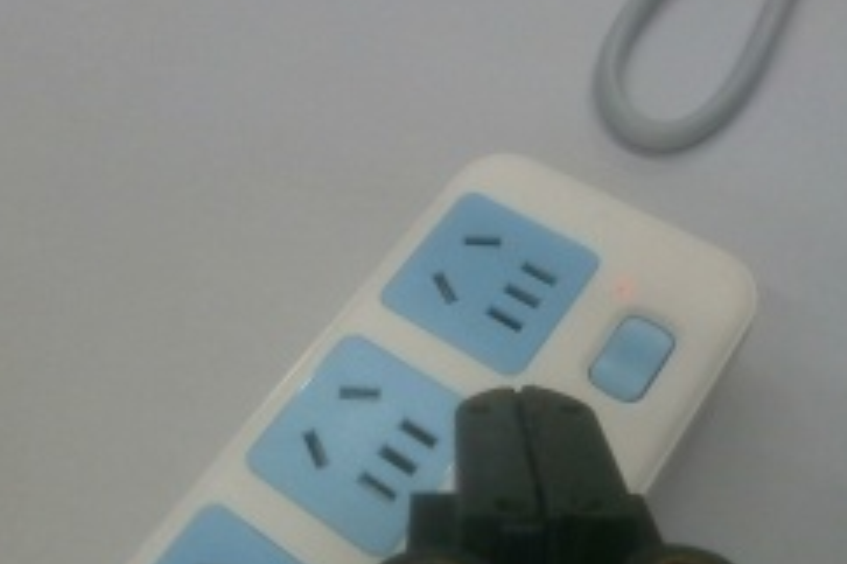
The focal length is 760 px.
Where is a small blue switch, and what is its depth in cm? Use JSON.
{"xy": [631, 355], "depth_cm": 14.6}
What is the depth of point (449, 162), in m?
0.206
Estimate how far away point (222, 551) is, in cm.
13.5
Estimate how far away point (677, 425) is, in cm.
14.0
